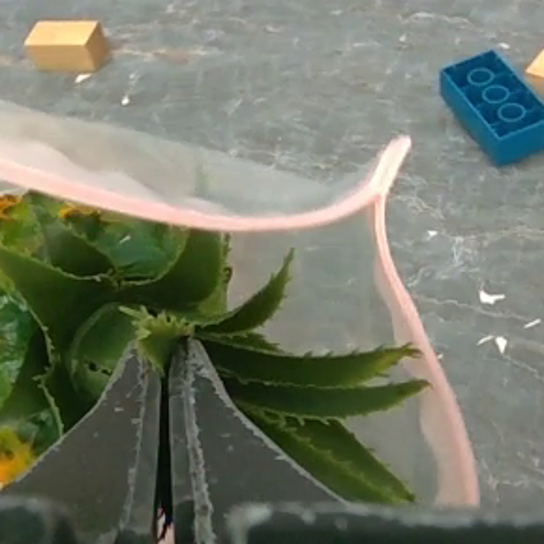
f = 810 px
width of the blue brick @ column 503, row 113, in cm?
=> 3.8 cm
